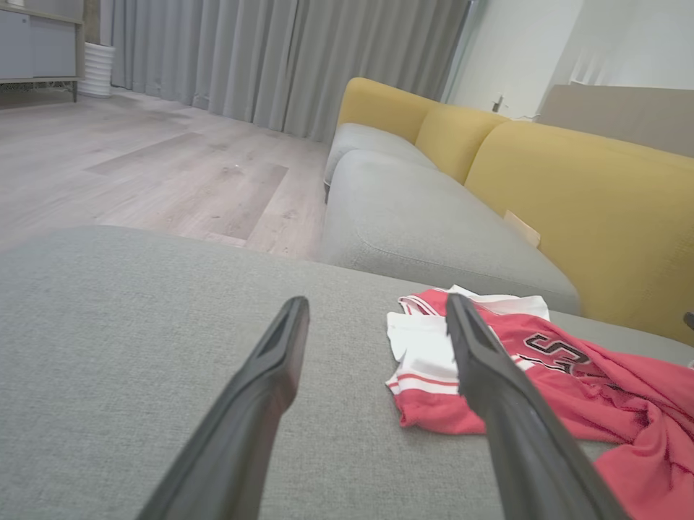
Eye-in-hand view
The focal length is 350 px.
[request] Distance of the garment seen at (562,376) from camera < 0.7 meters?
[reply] yes
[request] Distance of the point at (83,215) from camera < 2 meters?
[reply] yes
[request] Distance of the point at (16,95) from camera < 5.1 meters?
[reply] yes
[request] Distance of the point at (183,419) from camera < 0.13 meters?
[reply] no
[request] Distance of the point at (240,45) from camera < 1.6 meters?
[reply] no
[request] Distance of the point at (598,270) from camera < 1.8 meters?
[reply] yes
